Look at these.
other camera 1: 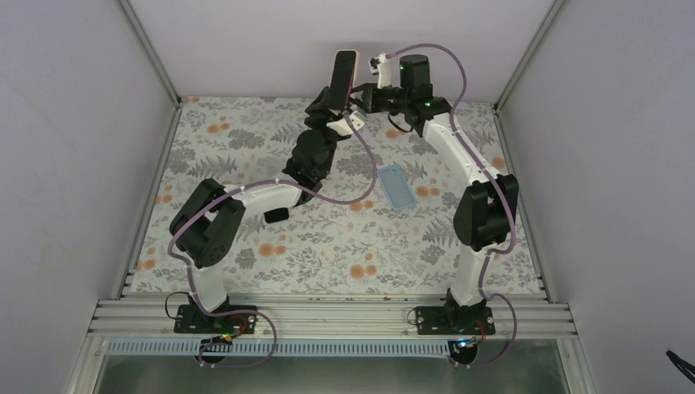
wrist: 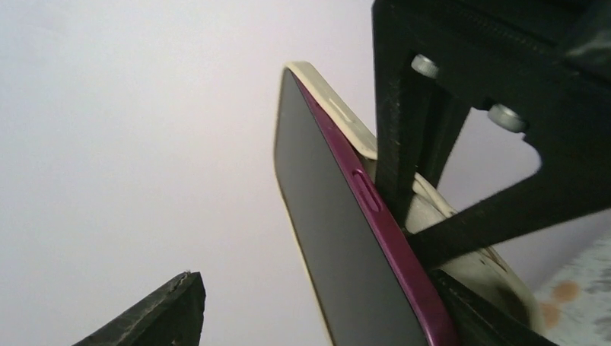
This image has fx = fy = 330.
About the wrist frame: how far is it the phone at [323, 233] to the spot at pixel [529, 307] 75 millimetres
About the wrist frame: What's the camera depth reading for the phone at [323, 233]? 136 millimetres
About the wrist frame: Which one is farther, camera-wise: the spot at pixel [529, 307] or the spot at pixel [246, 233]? The spot at pixel [246, 233]
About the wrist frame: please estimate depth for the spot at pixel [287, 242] 409 millimetres
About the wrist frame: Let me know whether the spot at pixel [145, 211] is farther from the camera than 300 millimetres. Yep
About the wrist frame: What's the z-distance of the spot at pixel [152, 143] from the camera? 387 millimetres
